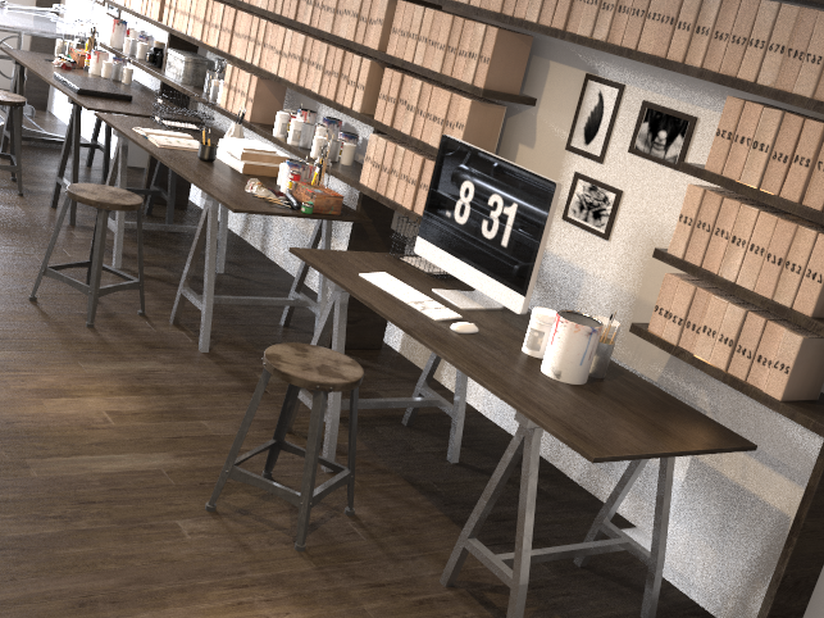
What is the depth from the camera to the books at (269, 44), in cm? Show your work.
Edges: (277, 24), (265, 70)
True span parallel to the image plane ~ 23.5 cm
Span in the image = sqrt((277 - 265)**2 + (70 - 24)**2) = 48 px
Focal length ~ 1130 px
Depth = focal length * true span / span in the image = 1130 * 23.5 / 48 = 553.2 cm
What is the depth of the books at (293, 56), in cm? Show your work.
Edges: (299, 32), (286, 79)
True span parallel to the image plane ~ 23.5 cm
Span in the image = sqrt((299 - 286)**2 + (79 - 32)**2) = 49 px
Depth = focal length * true span / span in the image = 1130 * 23.5 / 49 = 541.9 cm
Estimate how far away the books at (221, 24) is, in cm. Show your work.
Edges: (225, 4), (216, 47)
True span parallel to the image plane ~ 23.6 cm
Span in the image = sqrt((225 - 216)**2 + (47 - 4)**2) = 44 px
Depth = focal length * true span / span in the image = 1130 * 23.6 / 44 = 606.1 cm
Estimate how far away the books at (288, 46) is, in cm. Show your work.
Edges: (294, 30), (285, 78)
True span parallel to the image plane ~ 23.8 cm
Span in the image = sqrt((294 - 285)**2 + (78 - 30)**2) = 49 px
Depth = focal length * true span / span in the image = 1130 * 23.8 / 49 = 548.9 cm
